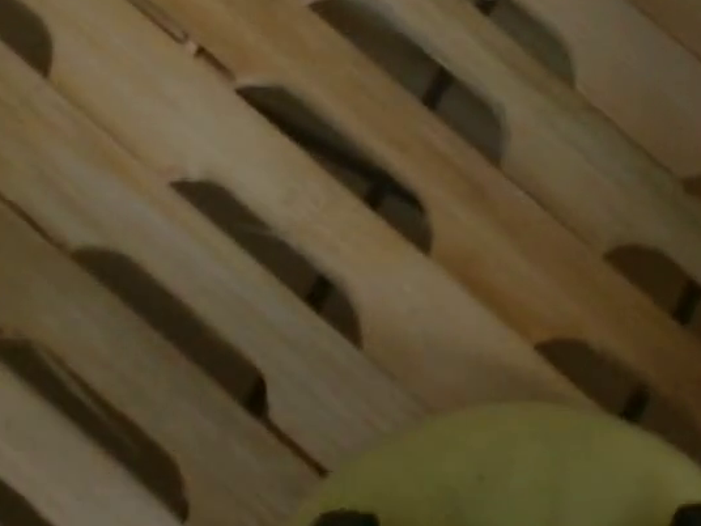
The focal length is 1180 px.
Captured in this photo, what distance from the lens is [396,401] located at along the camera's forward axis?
0.480ft

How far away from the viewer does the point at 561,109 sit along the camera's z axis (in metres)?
0.152

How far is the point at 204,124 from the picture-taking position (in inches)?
6.24

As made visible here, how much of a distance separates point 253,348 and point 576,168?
47 millimetres

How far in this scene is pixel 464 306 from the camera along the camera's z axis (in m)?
0.150

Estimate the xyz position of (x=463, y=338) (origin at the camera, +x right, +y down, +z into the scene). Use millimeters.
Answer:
(14, 10, 149)

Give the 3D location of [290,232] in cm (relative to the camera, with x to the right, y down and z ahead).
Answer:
(-0.8, -0.4, 15.5)

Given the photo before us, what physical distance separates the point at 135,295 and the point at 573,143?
0.059 meters

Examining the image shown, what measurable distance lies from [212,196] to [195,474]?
0.115ft

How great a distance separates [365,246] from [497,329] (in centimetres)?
2.0

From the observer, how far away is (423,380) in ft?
0.481

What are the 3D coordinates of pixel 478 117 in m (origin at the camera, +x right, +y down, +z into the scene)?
(0.017, -0.019, 0.155)

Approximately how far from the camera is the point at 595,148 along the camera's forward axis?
15.1cm

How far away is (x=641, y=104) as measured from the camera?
0.152 metres

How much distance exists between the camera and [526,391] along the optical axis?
14.5 cm

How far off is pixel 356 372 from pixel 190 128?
0.128 feet

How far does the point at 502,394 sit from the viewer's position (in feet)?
0.476

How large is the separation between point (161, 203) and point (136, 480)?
36mm
